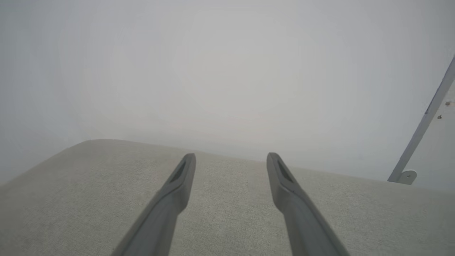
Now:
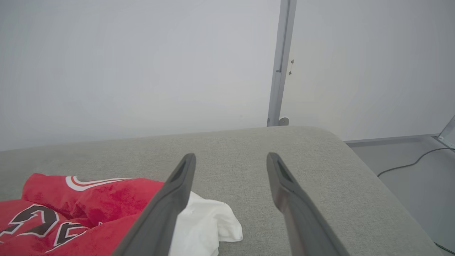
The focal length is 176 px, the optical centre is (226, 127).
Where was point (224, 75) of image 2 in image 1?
[353, 106]
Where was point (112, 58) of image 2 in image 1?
[232, 70]
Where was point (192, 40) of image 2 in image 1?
[326, 61]
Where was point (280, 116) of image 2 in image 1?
[406, 168]
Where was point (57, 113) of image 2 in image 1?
[167, 112]
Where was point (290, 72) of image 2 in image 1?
[440, 116]
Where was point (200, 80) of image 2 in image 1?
[319, 106]
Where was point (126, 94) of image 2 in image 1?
[233, 107]
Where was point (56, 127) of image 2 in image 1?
[163, 125]
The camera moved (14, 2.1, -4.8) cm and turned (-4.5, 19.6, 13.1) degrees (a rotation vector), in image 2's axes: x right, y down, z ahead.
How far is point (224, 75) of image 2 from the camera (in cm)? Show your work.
Same point in image 1: (353, 106)
Lens distortion: small
Without the rotation = (353, 106) rotated by (4.5, -19.6, -13.1) degrees = (271, 78)
Disparity in x = 271 - 224 = 47 px
Pixels from centre = 271 - 226 = 45 px
Depth = (focal length × move right - pixels from centre × move ahead) / disparity = (176 × 14 - 45 × (-4.8)) / 47 = (2464 - (-216)) / 47 = 2680 / 47 = 57.0 cm
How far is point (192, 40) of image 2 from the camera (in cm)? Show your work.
Same point in image 1: (326, 61)
Lens distortion: small
Without the rotation = (326, 61) rotated by (4.5, -19.6, -13.1) degrees = (243, 40)
Disparity in x = 243 - 192 = 51 px
Pixels from centre = 243 - 226 = 17 px
Depth = (focal length × move right - pixels from centre × move ahead) / disparity = (176 × 14 - 17 × (-4.8)) / 51 = (2464 - (-81.6)) / 51 = 2545.6 / 51 = 49.9 cm
